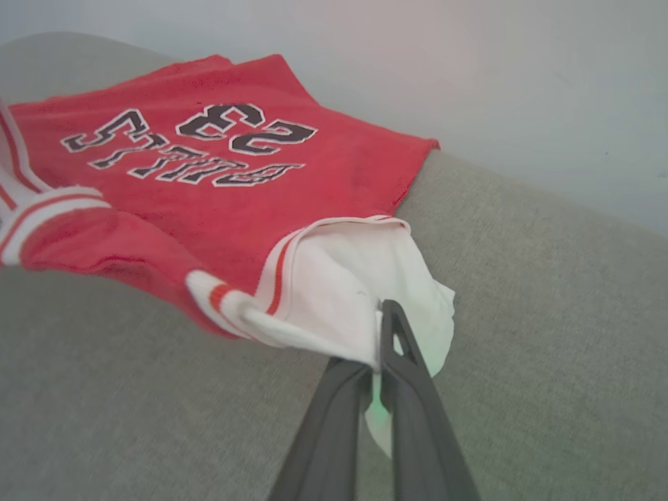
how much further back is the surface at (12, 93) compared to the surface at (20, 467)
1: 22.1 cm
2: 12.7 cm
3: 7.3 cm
1: 22.1 cm
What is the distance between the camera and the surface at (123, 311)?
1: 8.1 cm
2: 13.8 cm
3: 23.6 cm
3: 23.6 cm
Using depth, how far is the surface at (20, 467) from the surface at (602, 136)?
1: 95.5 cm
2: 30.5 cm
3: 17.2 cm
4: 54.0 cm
4: 54.0 cm
